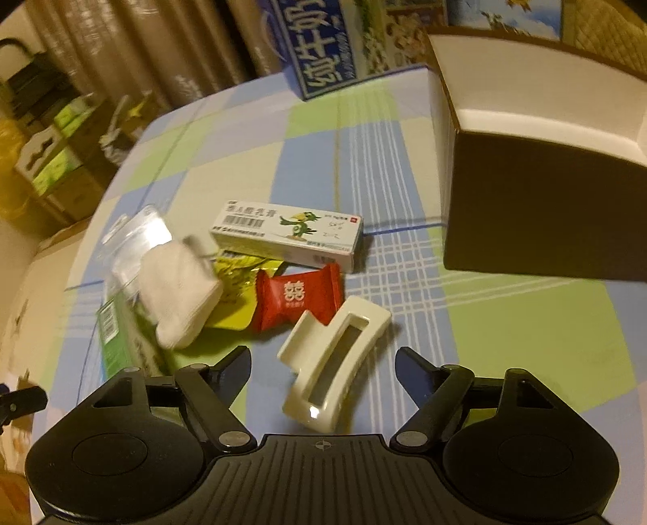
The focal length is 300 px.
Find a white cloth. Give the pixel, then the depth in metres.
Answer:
(182, 291), 0.191 metres

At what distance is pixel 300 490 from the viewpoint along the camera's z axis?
0.142ft

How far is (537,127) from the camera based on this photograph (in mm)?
266

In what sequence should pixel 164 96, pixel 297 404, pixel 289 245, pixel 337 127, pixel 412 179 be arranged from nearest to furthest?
pixel 297 404
pixel 289 245
pixel 412 179
pixel 337 127
pixel 164 96

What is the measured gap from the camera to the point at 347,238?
0.220 metres

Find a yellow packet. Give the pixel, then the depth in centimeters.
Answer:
[239, 282], 22.3 centimeters

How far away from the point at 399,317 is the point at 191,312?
14.2cm

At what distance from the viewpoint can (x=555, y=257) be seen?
16.2cm

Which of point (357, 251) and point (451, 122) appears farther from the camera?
point (357, 251)

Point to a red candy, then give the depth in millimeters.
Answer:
(297, 297), 207 millimeters

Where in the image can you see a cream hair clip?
[344, 335]

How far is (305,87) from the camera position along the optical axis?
385mm

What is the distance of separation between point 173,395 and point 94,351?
0.274 metres

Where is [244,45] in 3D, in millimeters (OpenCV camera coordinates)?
(-380, -1129, 1106)

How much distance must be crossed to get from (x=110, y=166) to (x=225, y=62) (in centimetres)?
72.4

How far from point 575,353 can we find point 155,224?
13.97 inches

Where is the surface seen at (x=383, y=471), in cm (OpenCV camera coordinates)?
(1.1, 3.6, 4.8)

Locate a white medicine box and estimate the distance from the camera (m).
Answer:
(287, 234), 0.229 m

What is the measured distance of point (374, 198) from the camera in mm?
264

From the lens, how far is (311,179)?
298mm

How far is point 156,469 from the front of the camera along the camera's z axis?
0.043m

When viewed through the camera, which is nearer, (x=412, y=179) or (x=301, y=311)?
(x=301, y=311)
